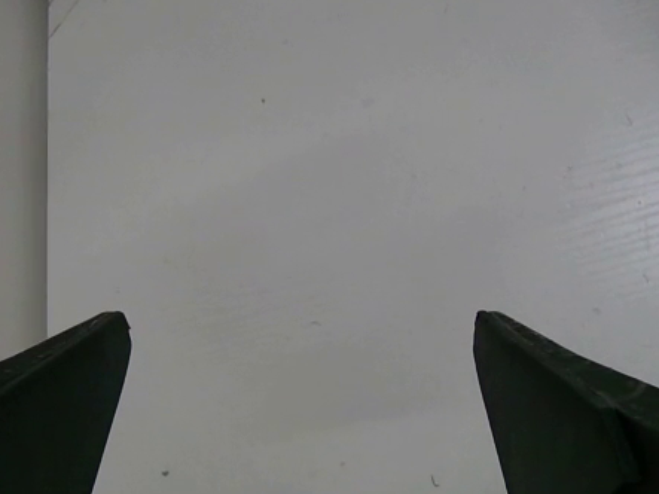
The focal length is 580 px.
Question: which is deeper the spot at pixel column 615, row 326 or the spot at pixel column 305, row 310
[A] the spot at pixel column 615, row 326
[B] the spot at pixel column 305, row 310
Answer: [B] the spot at pixel column 305, row 310

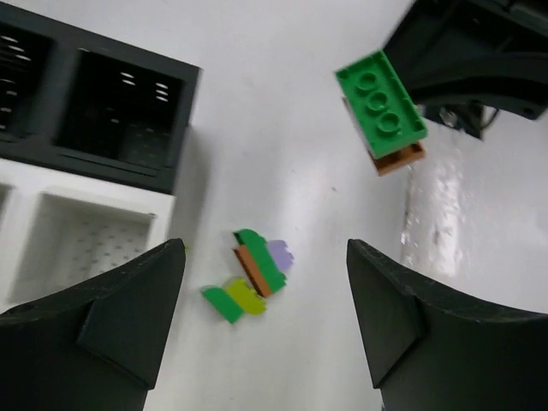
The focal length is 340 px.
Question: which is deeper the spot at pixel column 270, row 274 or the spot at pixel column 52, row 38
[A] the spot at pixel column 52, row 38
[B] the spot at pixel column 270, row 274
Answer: [B] the spot at pixel column 270, row 274

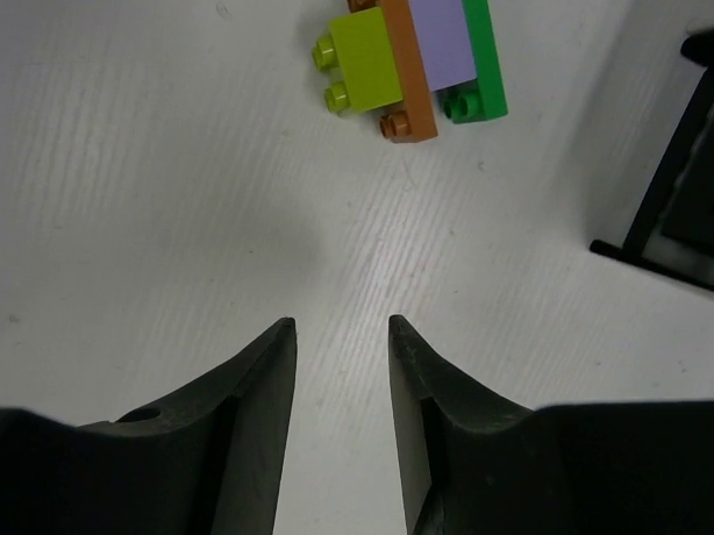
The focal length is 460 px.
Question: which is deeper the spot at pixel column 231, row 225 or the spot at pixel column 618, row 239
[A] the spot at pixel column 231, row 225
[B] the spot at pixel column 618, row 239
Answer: [B] the spot at pixel column 618, row 239

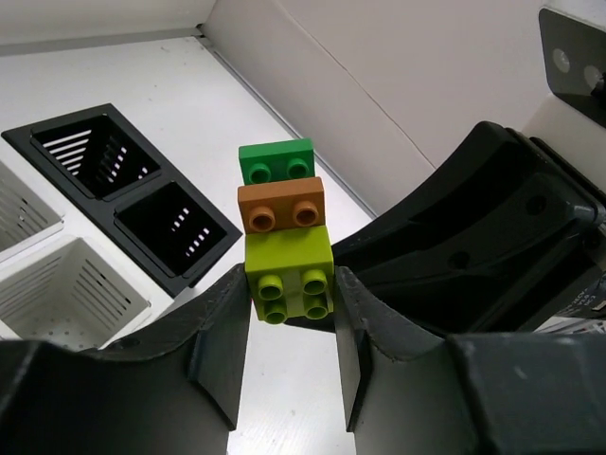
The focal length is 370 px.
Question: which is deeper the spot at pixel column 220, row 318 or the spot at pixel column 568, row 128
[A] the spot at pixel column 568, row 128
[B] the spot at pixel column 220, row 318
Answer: [A] the spot at pixel column 568, row 128

